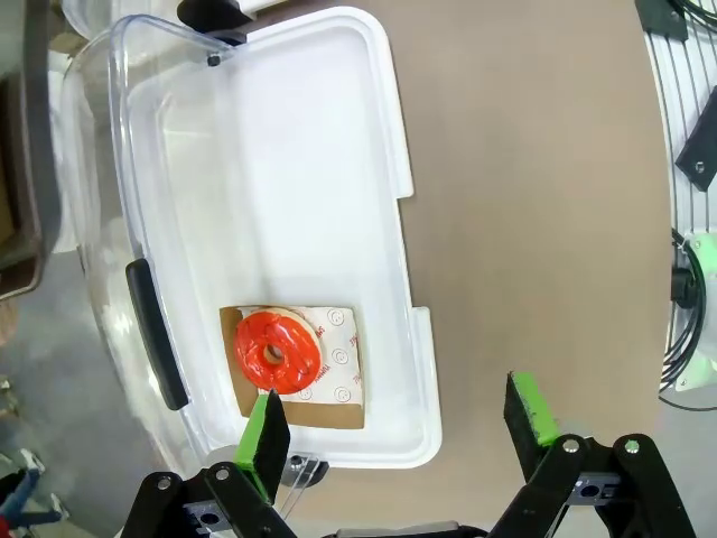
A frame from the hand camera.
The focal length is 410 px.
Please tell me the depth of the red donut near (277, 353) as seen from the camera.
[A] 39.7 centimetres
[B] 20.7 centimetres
A
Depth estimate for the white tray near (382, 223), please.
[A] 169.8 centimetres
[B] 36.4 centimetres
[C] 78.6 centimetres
B
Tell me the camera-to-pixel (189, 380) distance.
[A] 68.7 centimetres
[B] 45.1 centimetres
B
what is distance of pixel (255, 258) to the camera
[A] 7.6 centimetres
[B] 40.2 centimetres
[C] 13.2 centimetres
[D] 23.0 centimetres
B
